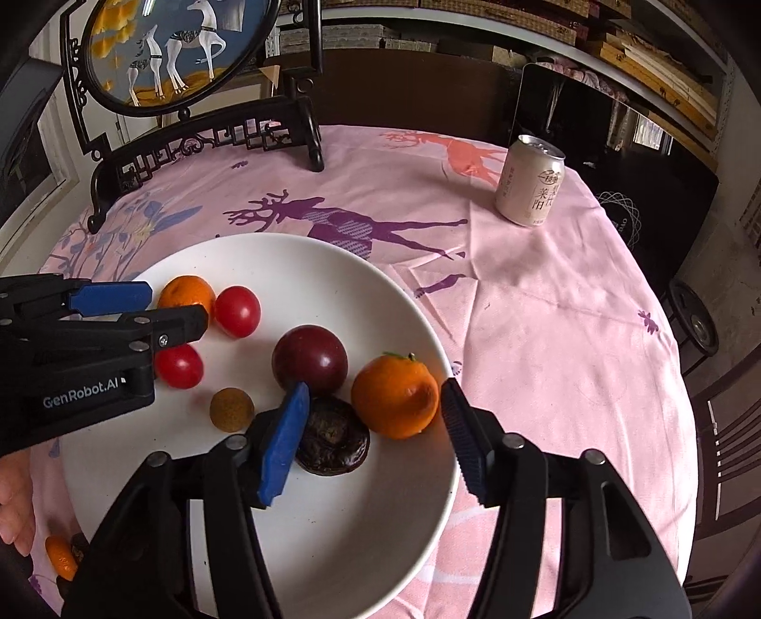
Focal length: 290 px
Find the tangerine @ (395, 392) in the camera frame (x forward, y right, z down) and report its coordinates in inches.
[4.9, 0.3, 1.4]
